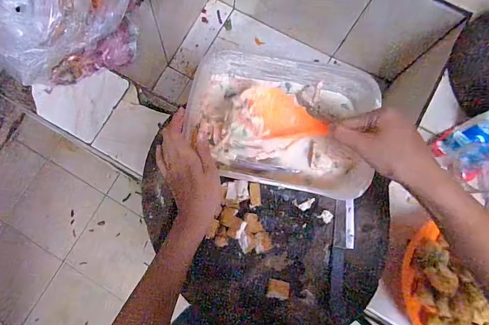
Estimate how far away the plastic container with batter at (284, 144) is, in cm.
44.4
